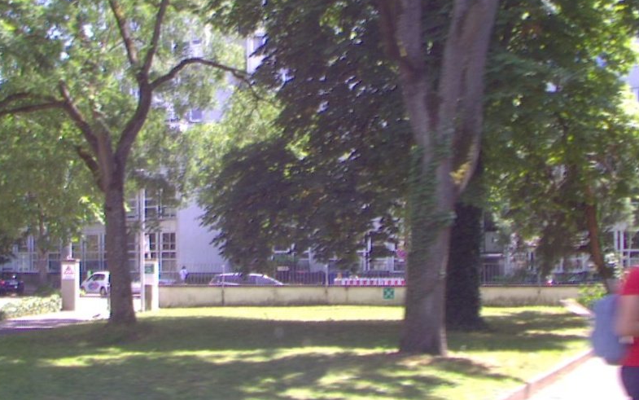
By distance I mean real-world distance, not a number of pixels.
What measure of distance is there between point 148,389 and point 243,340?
20.5 ft

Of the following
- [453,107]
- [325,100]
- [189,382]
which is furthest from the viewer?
[325,100]

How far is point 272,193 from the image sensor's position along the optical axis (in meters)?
19.5

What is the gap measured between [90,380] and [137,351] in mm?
3404

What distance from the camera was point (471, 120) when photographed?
40.0ft

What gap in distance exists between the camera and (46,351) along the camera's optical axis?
42.3 ft

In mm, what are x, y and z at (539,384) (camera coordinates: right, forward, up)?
(2757, 10232, -2241)

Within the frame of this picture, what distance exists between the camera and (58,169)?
64.6ft

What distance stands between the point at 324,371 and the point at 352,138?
13.2 metres

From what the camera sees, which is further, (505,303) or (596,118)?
(505,303)

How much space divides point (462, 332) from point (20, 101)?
35.8ft

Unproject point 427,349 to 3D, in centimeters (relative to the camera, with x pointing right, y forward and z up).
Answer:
(148, 1112, -198)

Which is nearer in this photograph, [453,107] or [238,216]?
[453,107]

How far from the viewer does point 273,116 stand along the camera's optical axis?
23863 millimetres

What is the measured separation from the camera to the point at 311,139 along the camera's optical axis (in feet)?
66.4

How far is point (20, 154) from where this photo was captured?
59.7 feet

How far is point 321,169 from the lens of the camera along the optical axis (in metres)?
19.3

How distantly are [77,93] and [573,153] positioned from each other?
12.2m

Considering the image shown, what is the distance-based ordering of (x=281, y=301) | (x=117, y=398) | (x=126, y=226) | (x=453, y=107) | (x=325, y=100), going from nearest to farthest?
(x=117, y=398), (x=453, y=107), (x=126, y=226), (x=325, y=100), (x=281, y=301)

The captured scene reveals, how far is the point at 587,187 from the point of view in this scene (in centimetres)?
2352

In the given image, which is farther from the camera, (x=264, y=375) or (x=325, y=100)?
(x=325, y=100)

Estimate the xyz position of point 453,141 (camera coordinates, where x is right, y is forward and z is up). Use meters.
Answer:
(1.86, 11.46, 0.78)

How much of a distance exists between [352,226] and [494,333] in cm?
561
